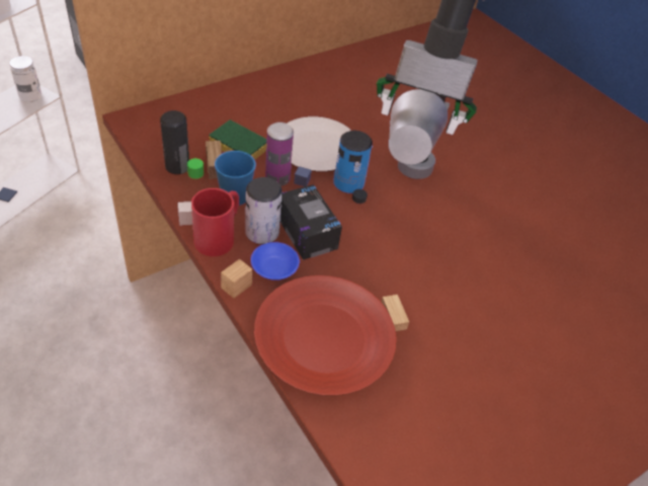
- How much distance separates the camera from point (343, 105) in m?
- 1.57 m
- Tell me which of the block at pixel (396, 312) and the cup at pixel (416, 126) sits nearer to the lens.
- the cup
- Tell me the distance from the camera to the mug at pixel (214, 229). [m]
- 1.15 m
